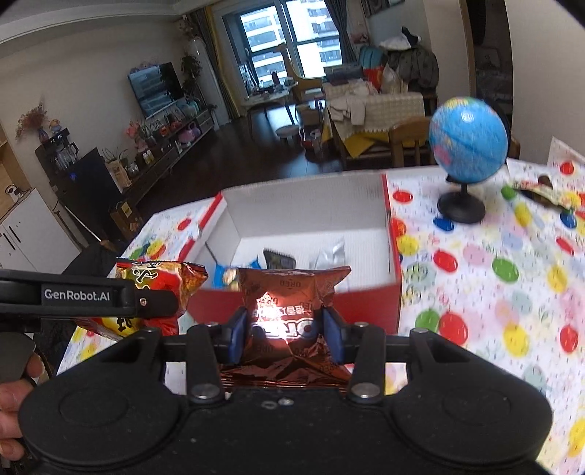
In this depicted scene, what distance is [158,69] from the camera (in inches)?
116.60

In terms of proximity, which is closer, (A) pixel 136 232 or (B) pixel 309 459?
(B) pixel 309 459

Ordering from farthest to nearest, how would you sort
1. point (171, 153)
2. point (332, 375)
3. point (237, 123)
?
1. point (237, 123)
2. point (171, 153)
3. point (332, 375)

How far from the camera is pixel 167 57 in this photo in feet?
10.296

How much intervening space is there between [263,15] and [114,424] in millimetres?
5192

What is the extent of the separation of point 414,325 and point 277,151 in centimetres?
271.8

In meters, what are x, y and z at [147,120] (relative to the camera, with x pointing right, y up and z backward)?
(-1.823, 1.684, -2.936)

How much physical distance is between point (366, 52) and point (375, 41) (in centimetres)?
29.0

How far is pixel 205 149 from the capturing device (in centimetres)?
354.5

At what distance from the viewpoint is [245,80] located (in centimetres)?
414.5

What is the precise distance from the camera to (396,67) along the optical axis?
1.609 meters

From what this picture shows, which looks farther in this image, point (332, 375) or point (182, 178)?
point (182, 178)

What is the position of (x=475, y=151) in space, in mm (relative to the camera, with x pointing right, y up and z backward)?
(260, 134, -293)

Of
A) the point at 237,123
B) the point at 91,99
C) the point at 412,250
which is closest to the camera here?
the point at 412,250

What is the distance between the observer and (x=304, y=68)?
398.3 centimetres

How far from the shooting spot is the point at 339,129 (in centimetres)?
179.3

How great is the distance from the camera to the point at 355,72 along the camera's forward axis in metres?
2.218

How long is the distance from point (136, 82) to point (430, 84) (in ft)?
10.930

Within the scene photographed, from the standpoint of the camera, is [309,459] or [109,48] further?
[109,48]

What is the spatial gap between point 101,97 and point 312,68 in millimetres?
3411

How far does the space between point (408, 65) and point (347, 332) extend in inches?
81.14

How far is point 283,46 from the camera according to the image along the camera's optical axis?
3.566 m

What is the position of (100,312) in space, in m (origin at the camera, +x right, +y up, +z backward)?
(-0.092, -0.031, -0.109)
